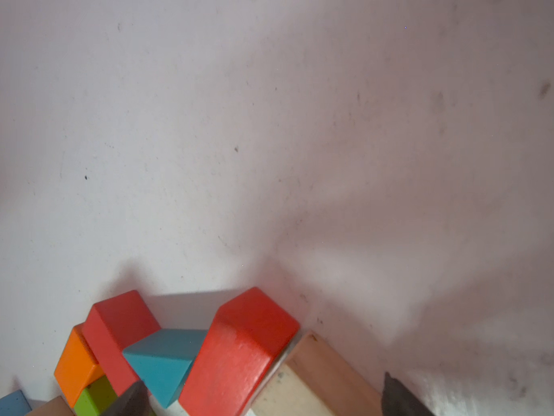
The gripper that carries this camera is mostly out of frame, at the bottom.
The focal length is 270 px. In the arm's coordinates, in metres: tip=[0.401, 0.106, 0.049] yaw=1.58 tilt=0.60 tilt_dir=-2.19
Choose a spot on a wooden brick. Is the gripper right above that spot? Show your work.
Wooden brick: at (317, 402)
Spot straight below the gripper: (285, 375)
Error right in the picture: about 0.013 m
Error up in the picture: about -0.005 m
Picture right, in the arm's axes = (cos(yaw), sin(yaw)) = (cos(1.58), sin(1.58)) = (-0.009, 1.000)
Picture up, in the arm's axes = (-sin(yaw), cos(yaw)) = (-1.000, -0.009)
Move = error right * picture right + error up * picture up = 0.013 * (-0.009, 1.000) + (-0.005) * (-1.000, -0.009) = (0.005, 0.013) m
Goal = tip + move = (0.401, 0.106) + (0.005, 0.013) = (0.406, 0.119) m
Length of the move = sqrt(0.005^2 + 0.013^2) = 0.014 m
Lined up (within 0.02 m)? 0.014 < 0.02, so yes
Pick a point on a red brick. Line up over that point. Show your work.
Red brick: at (241, 367)
Spot straight below the gripper: (285, 375)
Error right in the picture: about -0.020 m
Error up in the picture: about -0.003 m
Picture right, in the arm's axes = (cos(yaw), sin(yaw)) = (cos(1.58), sin(1.58)) = (-0.009, 1.000)
Picture up, in the arm's axes = (-sin(yaw), cos(yaw)) = (-1.000, -0.009)
Move = error right * picture right + error up * picture up = -0.020 * (-0.009, 1.000) + (-0.003) * (-1.000, -0.009) = (0.003, -0.020) m
Goal = tip + move = (0.401, 0.106) + (0.003, -0.020) = (0.404, 0.086) m
Length of the move = sqrt(0.003^2 + (-0.020)^2) = 0.02022 m
Lined up already (within 0.02 m)? 0.02022 >= 0.02, so no
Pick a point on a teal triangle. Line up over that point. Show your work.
Teal triangle: at (162, 359)
Spot straight below the gripper: (285, 375)
Error right in the picture: about -0.070 m
Error up in the picture: about -0.012 m, after correcting for the viewing angle (in raw pixels, the point is above the landing spot)
Picture right, in the arm's axes = (cos(yaw), sin(yaw)) = (cos(1.58), sin(1.58)) = (-0.009, 1.000)
Picture up, in the arm's axes = (-sin(yaw), cos(yaw)) = (-1.000, -0.009)
Move = error right * picture right + error up * picture up = -0.070 * (-0.009, 1.000) + (-0.012) * (-1.000, -0.009) = (0.013, -0.070) m
Goal = tip + move = (0.401, 0.106) + (0.013, -0.070) = (0.414, 0.036) m
Length of the move = sqrt(0.013^2 + (-0.070)^2) = 0.071 m
Lined up already (within 0.02 m)? 0.071 >= 0.02, so no
